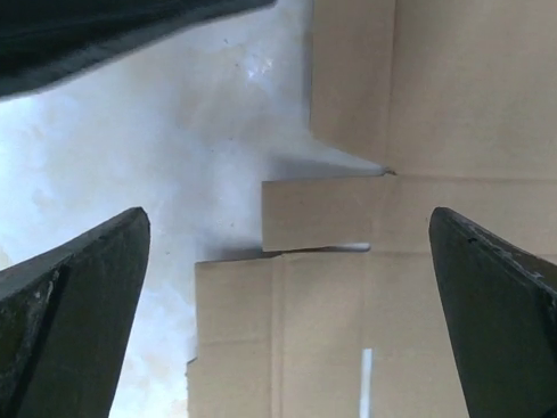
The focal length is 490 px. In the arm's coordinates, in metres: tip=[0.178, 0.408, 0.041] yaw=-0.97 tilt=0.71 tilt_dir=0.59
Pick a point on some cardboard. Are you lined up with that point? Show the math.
Cardboard: pixel (548, 35)
Going straight down, the gripper lands at: (289, 192)
Error right in the picture ≈ 0.087 m
Error up in the picture ≈ 0.056 m
Picture right, in the arm's axes = (cos(yaw), sin(yaw)) = (cos(-0.97), sin(-0.97)) = (0.565, -0.825)
Picture up, in the arm's axes = (-sin(yaw), cos(yaw)) = (0.825, 0.565)
Move = error right × picture right + error up × picture up = 0.087 × (0.565, -0.825) + 0.056 × (0.825, 0.565) = (0.095, -0.040) m
Goal = tip + move = (0.178, 0.408) + (0.095, -0.040) = (0.273, 0.368) m
Distance to move = √(0.095² + (-0.040)²) = 0.103 m
Lined up (within 0.02 m)? 0.103 ≥ 0.02, so no
